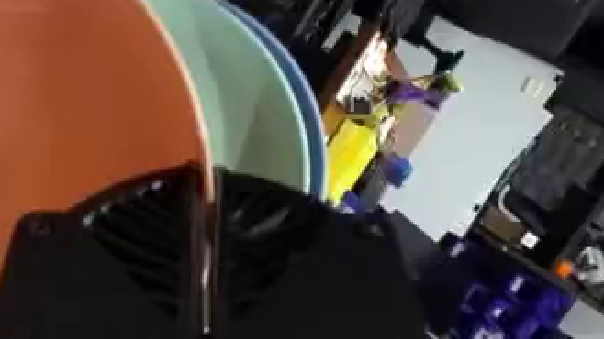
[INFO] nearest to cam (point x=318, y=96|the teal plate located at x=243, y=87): teal plate located at x=243, y=87
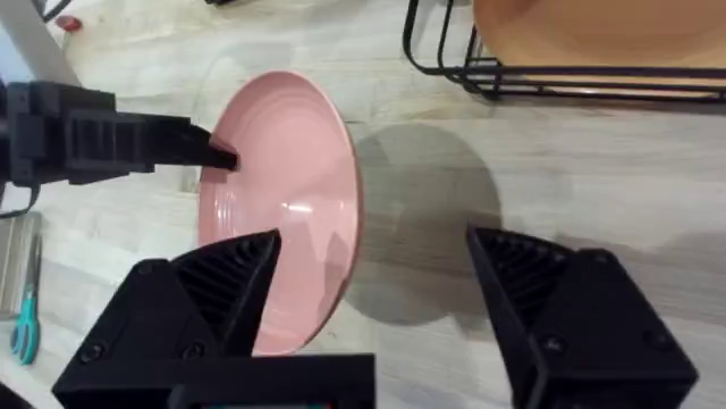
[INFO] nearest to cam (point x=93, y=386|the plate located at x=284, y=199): point x=93, y=386
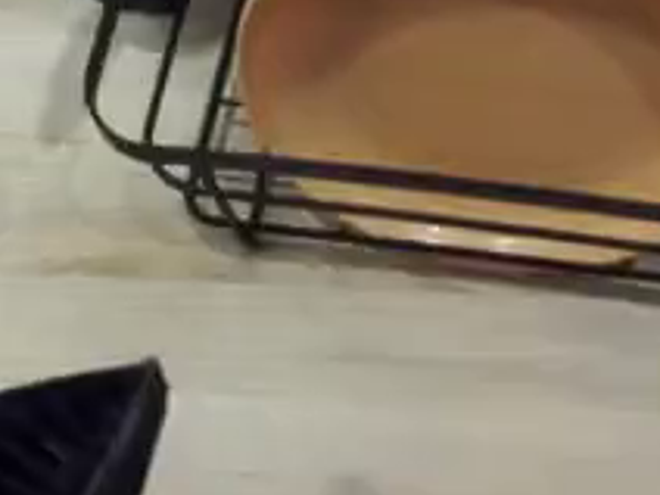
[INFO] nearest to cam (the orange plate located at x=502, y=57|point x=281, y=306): orange plate located at x=502, y=57
